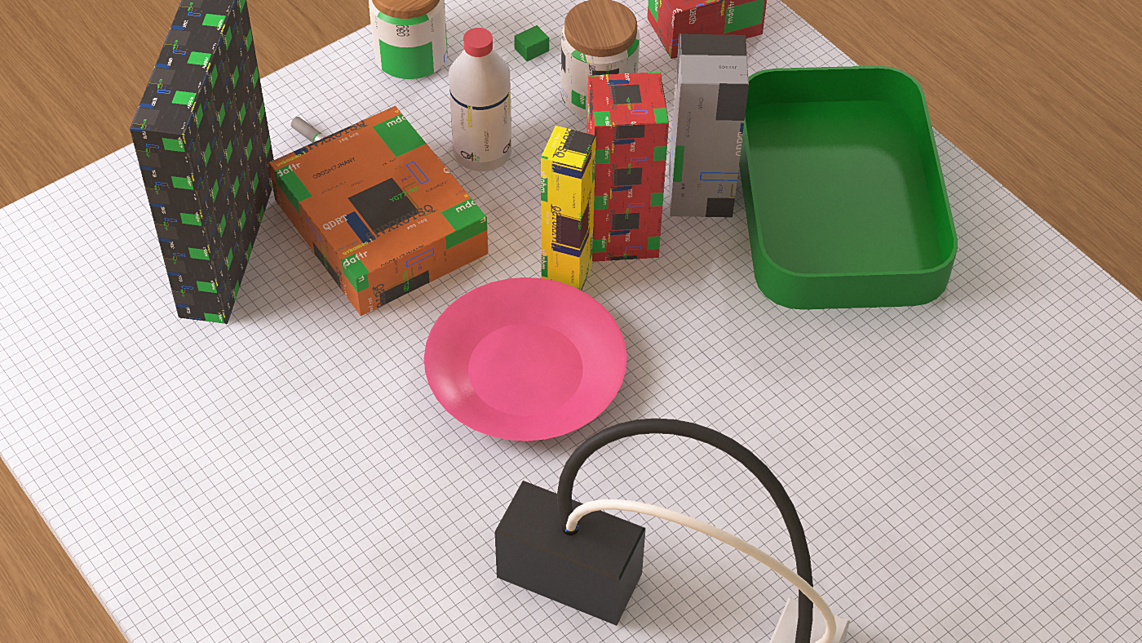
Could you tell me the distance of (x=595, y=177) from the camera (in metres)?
1.839

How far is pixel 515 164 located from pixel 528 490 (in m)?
0.482

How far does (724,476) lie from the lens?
1784mm

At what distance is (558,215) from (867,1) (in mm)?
1652

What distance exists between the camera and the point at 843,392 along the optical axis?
184.6 cm

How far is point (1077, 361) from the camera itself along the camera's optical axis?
6.144 feet

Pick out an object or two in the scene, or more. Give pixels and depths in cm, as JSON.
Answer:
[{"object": "bottle", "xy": [480, 104], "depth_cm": 193.7}]

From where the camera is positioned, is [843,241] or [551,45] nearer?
[843,241]

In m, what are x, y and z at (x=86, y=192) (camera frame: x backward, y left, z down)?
(-1.996, 0.522, -0.138)

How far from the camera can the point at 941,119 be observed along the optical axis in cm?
313.6

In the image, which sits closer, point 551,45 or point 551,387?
point 551,387

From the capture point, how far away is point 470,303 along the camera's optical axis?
188.3cm

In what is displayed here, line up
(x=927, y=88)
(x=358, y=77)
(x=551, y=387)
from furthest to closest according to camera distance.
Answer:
(x=927, y=88), (x=358, y=77), (x=551, y=387)

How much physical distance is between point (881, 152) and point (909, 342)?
259mm

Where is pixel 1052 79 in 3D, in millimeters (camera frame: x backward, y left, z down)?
(-3197, -830, -417)

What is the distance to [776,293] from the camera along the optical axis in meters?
1.901

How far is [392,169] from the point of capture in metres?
1.939

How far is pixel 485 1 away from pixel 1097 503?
3.004ft
